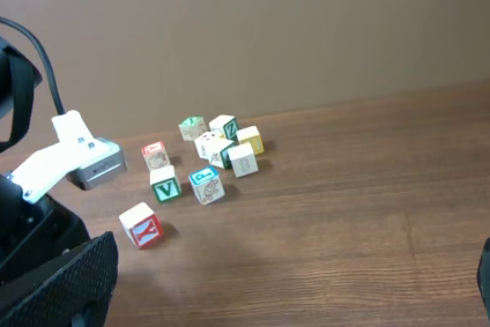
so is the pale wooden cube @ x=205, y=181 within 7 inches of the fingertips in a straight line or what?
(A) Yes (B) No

B

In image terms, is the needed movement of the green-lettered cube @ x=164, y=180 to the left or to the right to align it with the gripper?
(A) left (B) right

B

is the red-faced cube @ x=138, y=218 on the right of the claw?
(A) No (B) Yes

A

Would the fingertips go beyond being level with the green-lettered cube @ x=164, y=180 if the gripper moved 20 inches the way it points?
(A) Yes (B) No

A

